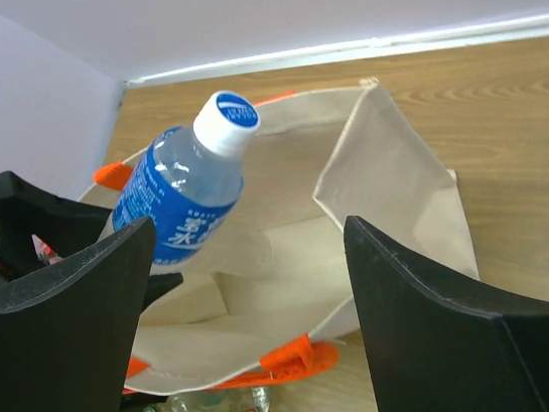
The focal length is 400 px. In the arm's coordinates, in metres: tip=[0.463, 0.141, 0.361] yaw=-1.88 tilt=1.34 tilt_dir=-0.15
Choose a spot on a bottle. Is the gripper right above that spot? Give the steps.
Bottle: at (185, 182)
Spot straight below the gripper: (443, 301)
Error right in the picture: about -0.057 m
Error up in the picture: about 0.038 m
Picture right, in the arm's axes = (cos(yaw), sin(yaw)) = (cos(-1.88), sin(-1.88)) = (-0.304, -0.953)
Picture up, in the arm's axes = (-sin(yaw), cos(yaw)) = (0.953, -0.304)
Move = error right * picture right + error up * picture up = -0.057 * (-0.304, -0.953) + 0.038 * (0.953, -0.304) = (0.054, 0.043) m
New position = tip + move = (0.463, 0.141) + (0.054, 0.043) = (0.517, 0.184) m
Distance to move = sqrt(0.054^2 + 0.043^2) = 0.069 m
Lined up (within 0.02 m)? 0.069 >= 0.02, so no
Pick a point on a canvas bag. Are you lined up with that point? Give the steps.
Canvas bag: at (226, 300)
Spot straight below the gripper: (443, 301)
Error right in the picture: about -0.275 m
Error up in the picture: about 0.018 m
Picture right, in the arm's axes = (cos(yaw), sin(yaw)) = (cos(-1.88), sin(-1.88)) = (-0.304, -0.953)
Picture up, in the arm's axes = (-sin(yaw), cos(yaw)) = (0.953, -0.304)
Move = error right * picture right + error up * picture up = -0.275 * (-0.304, -0.953) + 0.018 * (0.953, -0.304) = (0.101, 0.257) m
New position = tip + move = (0.463, 0.141) + (0.101, 0.257) = (0.564, 0.398) m
Distance to move = sqrt(0.101^2 + 0.257^2) = 0.276 m
Lined up (within 0.02 m)? 0.276 >= 0.02, so no
